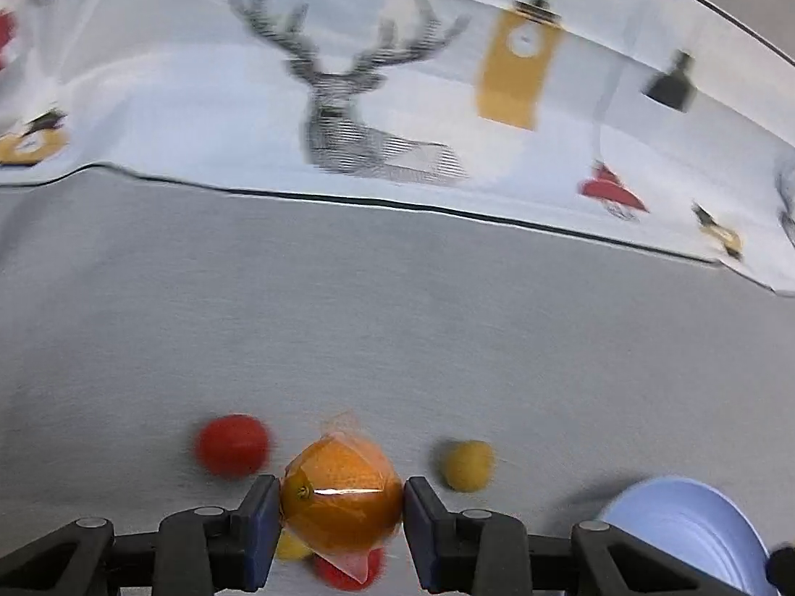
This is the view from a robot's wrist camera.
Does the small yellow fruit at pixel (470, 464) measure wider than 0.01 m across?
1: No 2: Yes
2
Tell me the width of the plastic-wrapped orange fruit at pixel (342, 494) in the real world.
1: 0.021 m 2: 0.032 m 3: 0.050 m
2
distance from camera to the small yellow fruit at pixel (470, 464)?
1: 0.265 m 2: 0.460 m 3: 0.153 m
1
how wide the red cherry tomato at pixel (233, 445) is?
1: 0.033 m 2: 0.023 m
1
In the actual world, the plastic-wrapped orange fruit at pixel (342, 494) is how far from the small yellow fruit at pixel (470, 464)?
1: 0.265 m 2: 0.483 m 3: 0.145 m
3
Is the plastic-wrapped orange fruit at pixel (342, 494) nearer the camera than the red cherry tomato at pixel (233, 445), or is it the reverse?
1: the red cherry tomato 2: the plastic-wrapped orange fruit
2
